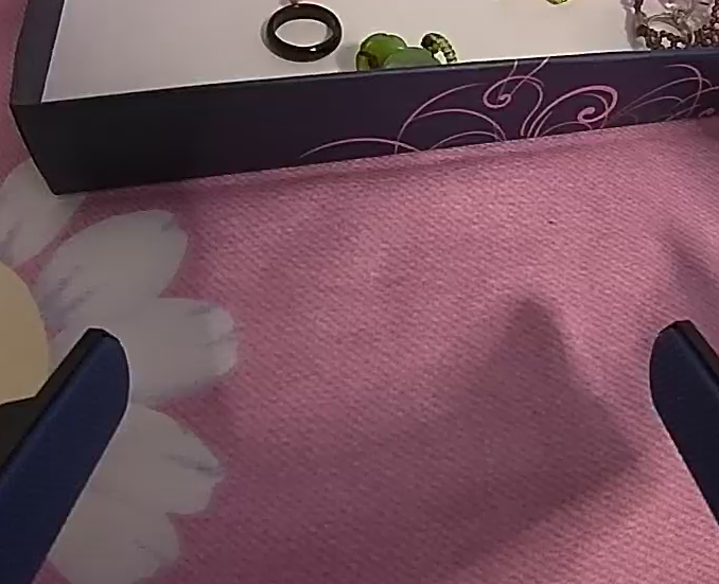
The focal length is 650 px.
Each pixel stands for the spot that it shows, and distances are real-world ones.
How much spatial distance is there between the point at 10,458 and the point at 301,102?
9.6 cm

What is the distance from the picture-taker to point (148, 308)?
0.456 feet

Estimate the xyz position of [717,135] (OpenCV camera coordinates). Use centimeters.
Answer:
(11.0, -4.4, 17.5)

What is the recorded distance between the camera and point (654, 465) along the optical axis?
129 mm

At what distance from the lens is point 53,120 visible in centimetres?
12.8

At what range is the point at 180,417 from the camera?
129 mm

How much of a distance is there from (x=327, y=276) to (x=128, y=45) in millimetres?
95

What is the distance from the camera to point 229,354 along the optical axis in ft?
0.45

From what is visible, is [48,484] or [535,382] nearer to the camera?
[48,484]

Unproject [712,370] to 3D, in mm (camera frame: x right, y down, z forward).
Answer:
(53, 14, 90)

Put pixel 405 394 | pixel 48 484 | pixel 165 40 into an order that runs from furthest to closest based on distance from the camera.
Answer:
pixel 165 40 → pixel 405 394 → pixel 48 484

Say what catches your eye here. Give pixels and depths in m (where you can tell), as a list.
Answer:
- dark blue tray [445, 128]: 0.156 m
- green ring [388, 43]
- black ring [302, 33]

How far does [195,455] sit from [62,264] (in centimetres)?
5.5

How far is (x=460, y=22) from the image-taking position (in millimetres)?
188

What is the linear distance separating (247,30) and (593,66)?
10.1 centimetres

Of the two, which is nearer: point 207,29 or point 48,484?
point 48,484

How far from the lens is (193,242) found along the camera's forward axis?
148mm

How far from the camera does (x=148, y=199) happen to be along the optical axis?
151 millimetres
